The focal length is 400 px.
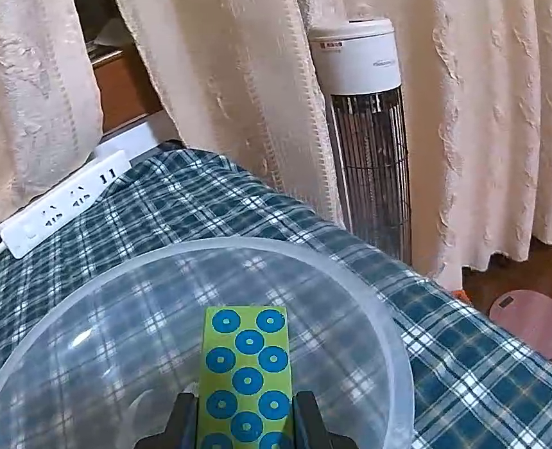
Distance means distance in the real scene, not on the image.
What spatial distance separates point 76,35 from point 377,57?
372 mm

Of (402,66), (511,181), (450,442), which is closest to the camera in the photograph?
(450,442)

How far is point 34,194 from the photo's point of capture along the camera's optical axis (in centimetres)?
40.4

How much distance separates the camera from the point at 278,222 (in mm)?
303

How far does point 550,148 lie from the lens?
97.9cm

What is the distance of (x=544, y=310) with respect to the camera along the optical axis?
0.988 metres

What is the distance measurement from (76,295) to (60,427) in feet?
0.284

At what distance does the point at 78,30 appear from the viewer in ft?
1.250

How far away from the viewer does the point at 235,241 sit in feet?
0.788

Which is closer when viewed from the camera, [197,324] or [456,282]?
[197,324]

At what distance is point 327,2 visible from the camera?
1.751 feet

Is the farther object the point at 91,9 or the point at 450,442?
the point at 91,9

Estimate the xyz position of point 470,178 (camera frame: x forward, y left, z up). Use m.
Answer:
(0.888, -0.475, 0.129)

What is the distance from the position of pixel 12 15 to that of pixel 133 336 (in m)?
0.357

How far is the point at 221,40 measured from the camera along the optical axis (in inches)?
18.96

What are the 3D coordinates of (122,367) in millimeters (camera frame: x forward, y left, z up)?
(215, 93, -84)

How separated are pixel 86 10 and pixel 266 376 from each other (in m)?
0.597

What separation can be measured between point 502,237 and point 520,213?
4.28 inches

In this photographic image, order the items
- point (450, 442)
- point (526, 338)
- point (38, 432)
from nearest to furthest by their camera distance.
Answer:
point (450, 442)
point (38, 432)
point (526, 338)

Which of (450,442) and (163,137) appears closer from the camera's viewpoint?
(450,442)

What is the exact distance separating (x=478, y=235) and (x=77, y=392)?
3.688 ft

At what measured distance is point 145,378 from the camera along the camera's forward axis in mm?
204

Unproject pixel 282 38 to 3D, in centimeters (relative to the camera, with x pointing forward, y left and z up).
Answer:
(43.8, -1.1, 22.4)
